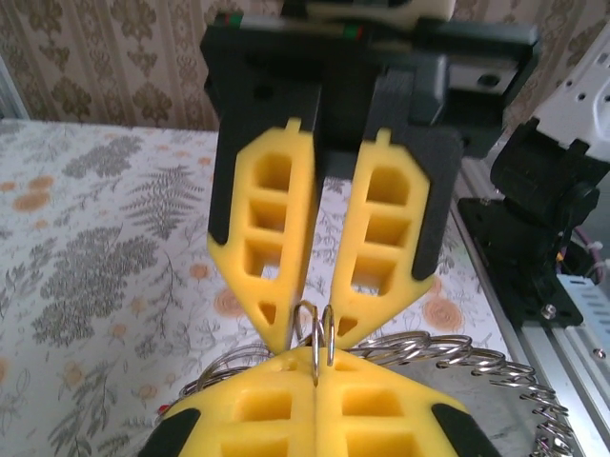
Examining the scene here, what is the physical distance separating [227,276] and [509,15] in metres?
0.65

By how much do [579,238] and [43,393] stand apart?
578 mm

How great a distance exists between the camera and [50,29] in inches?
22.71

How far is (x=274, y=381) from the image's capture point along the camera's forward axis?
7.3cm

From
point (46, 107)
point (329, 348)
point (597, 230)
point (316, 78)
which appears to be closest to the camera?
point (329, 348)

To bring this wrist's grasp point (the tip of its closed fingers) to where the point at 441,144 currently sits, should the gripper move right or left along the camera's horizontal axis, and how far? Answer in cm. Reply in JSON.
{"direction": "right", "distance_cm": 3.2}

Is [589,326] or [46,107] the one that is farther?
[46,107]

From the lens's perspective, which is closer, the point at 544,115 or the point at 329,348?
the point at 329,348

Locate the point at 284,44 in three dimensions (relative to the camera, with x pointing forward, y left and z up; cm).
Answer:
(10.3, 0.7, 5.2)

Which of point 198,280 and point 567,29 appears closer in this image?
point 198,280

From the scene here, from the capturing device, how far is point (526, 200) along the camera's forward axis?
1.134 feet

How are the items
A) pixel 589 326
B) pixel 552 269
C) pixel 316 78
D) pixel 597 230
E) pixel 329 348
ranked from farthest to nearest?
pixel 597 230 → pixel 552 269 → pixel 589 326 → pixel 316 78 → pixel 329 348

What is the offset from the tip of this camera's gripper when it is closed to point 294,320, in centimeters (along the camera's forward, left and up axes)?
(1.2, 0.6, 0.8)

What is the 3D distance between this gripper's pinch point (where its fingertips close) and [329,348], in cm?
1.1

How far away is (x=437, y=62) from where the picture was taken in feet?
0.32

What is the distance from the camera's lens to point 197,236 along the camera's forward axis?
0.43m

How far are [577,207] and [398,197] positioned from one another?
0.997 feet

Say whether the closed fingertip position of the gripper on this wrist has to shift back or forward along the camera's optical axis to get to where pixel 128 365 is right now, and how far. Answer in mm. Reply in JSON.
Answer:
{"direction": "forward", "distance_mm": 211}

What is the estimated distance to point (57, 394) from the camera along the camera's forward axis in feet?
0.93

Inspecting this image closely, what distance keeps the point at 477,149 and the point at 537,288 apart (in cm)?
31.4

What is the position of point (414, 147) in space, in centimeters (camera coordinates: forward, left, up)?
(9.6, -2.7, 2.1)

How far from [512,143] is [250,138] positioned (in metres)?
0.33

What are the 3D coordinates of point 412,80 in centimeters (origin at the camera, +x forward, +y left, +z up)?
(9.7, -2.7, 3.9)

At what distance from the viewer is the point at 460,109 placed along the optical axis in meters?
0.12

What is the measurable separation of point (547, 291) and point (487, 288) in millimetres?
56

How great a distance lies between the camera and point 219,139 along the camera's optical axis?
102 millimetres

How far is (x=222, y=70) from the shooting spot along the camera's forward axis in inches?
4.39
